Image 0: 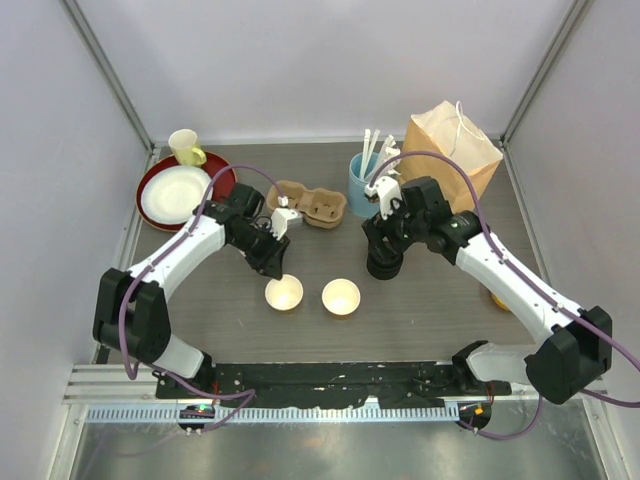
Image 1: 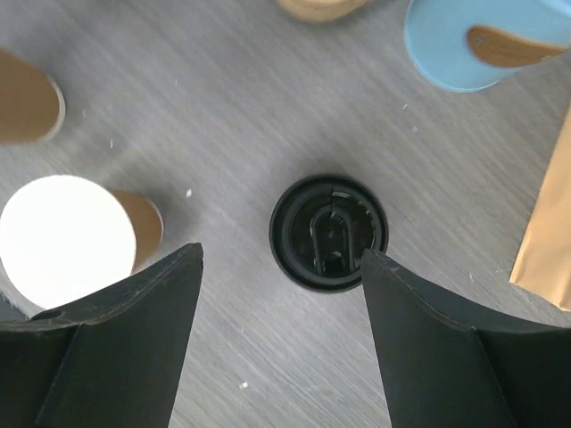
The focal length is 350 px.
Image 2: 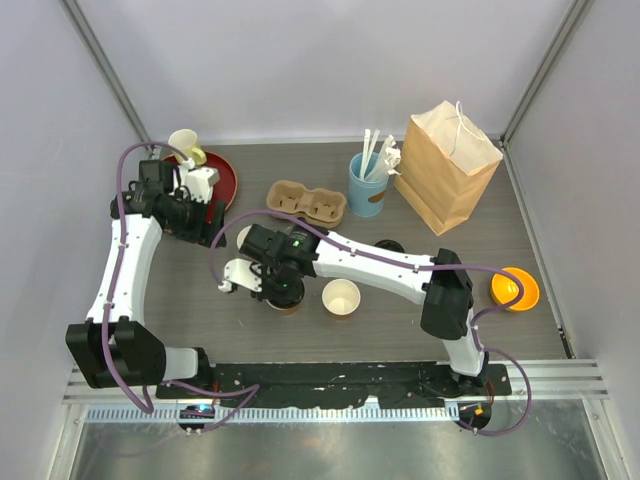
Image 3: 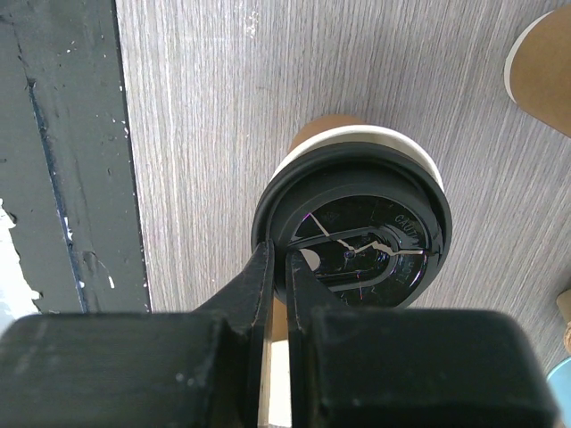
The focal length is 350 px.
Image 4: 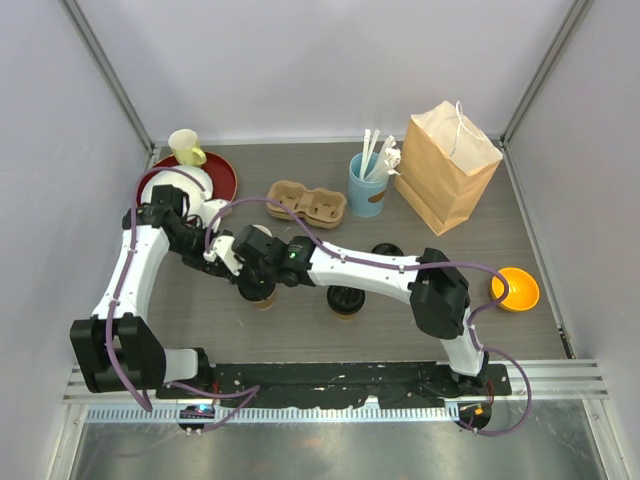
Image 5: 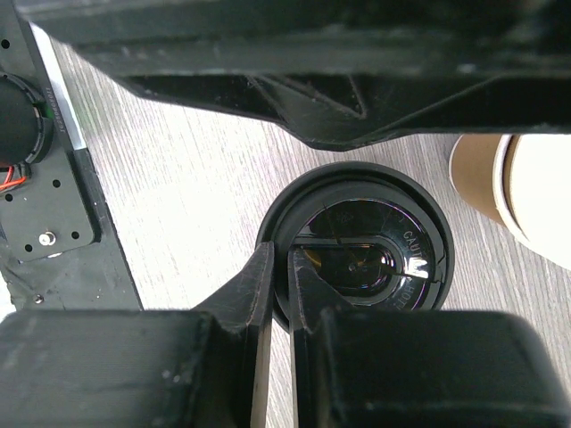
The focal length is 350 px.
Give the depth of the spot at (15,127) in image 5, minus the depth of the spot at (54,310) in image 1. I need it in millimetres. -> 146 millimeters
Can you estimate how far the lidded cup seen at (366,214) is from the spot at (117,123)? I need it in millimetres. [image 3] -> approximately 192 millimeters
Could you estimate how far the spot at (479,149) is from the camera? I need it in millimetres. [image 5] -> approximately 180 millimeters
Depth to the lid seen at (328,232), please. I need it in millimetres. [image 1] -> approximately 247 millimeters
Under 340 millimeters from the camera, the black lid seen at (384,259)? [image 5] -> yes
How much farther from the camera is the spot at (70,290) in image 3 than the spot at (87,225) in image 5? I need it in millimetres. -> 50 millimeters
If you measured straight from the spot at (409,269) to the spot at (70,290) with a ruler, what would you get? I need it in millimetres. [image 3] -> approximately 296 millimeters
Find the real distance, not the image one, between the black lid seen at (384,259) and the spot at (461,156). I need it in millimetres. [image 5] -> approximately 104 millimeters
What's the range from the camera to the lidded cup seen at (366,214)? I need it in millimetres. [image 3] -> approximately 139 millimeters
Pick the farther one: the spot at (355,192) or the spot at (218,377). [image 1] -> the spot at (218,377)
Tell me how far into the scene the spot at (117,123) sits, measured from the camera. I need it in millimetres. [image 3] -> approximately 242 millimeters
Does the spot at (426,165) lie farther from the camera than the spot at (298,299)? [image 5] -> yes
